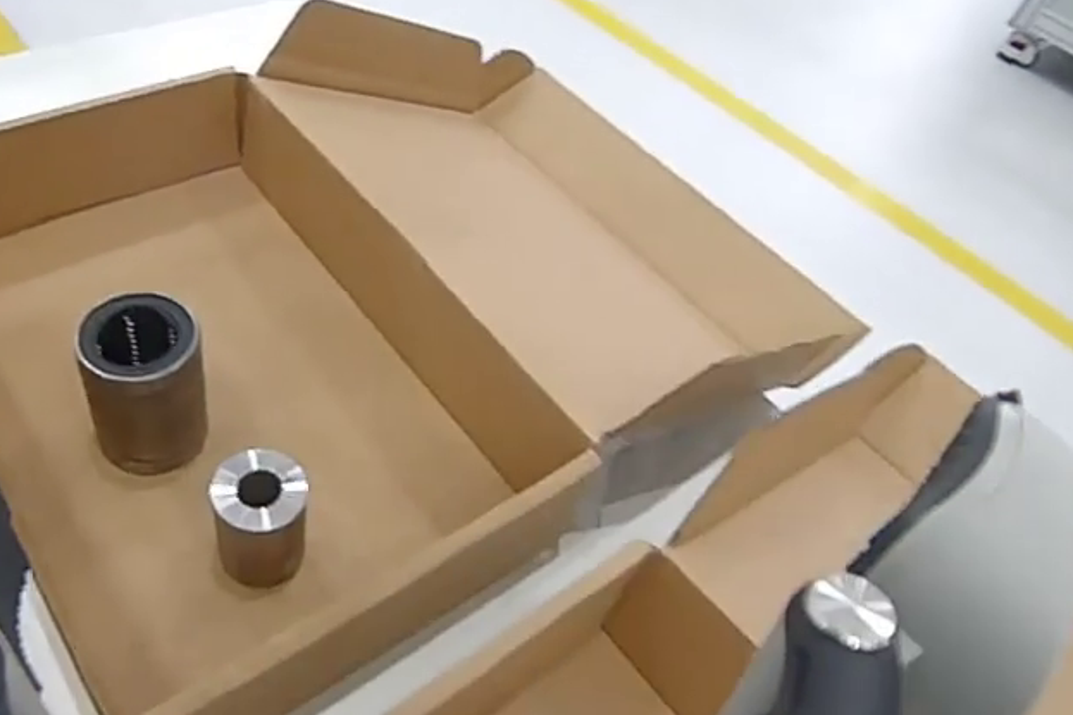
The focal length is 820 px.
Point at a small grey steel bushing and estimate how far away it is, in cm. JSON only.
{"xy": [260, 519], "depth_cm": 31.9}
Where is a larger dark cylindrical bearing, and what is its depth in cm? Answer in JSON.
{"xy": [142, 386], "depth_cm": 33.1}
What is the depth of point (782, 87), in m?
1.825
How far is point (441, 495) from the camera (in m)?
0.393
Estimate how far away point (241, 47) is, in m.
0.615
